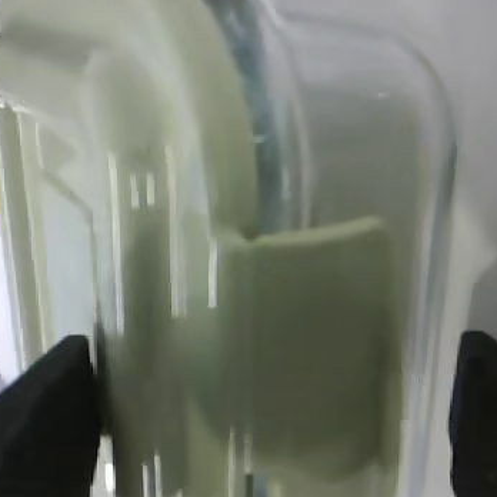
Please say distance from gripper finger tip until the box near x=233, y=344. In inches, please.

Around 1.4 inches

